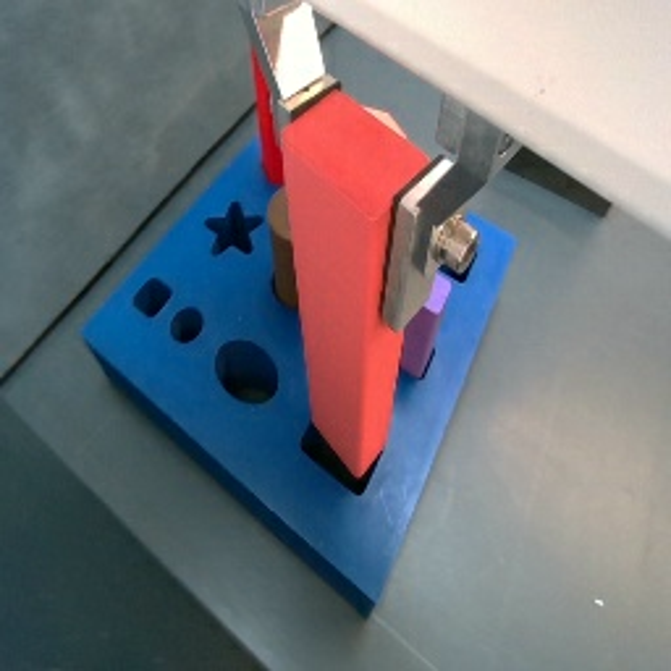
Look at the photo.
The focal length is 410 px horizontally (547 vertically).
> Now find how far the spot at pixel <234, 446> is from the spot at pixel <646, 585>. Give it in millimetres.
267 mm.
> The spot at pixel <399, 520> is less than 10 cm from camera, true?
No.
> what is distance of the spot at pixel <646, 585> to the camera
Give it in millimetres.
258 mm.
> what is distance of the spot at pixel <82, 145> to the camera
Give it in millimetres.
348 mm.
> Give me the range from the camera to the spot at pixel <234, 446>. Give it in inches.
9.5 in.
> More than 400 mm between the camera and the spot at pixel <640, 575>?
No.
